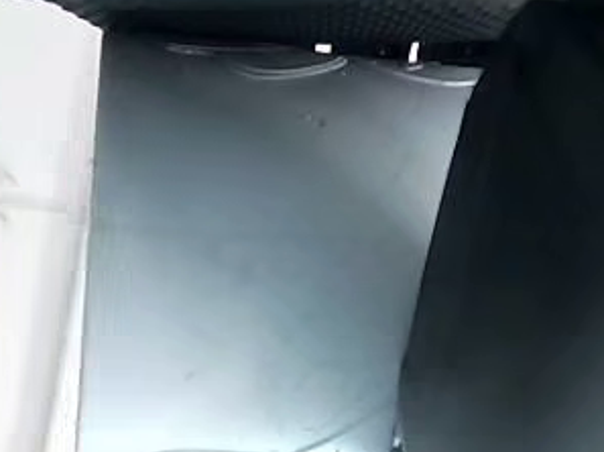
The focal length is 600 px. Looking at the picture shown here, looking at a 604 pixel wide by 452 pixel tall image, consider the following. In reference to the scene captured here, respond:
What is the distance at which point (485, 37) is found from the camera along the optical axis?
7.6cm

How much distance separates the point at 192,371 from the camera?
0.275 ft

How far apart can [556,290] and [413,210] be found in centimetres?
3.3

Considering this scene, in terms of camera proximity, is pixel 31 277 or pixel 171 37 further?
pixel 31 277

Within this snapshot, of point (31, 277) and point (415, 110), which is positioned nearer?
point (415, 110)

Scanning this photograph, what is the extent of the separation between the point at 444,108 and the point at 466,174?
27 mm

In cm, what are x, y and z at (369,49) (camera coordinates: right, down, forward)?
(0.9, -2.5, 8.5)

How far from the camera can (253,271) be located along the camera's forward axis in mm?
83

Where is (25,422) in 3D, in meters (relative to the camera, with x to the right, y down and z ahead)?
(-0.402, 0.285, 0.883)

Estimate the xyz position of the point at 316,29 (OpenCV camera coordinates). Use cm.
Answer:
(0.2, -2.5, 7.6)

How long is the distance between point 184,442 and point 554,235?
2.29 inches

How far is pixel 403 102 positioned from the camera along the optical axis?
0.285 ft

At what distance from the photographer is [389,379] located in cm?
8.1

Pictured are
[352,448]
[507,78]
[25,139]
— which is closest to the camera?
[507,78]

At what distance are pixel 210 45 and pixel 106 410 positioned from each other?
0.176ft

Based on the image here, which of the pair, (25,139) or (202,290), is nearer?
(202,290)

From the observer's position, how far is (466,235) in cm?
6.3

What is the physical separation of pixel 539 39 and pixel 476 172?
0.014 meters

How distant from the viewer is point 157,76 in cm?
8.4

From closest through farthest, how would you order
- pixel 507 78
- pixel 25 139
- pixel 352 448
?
pixel 507 78, pixel 352 448, pixel 25 139

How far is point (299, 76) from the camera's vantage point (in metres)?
0.086

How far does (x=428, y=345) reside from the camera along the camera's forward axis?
7.0 centimetres

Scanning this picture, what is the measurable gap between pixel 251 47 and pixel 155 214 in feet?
0.089
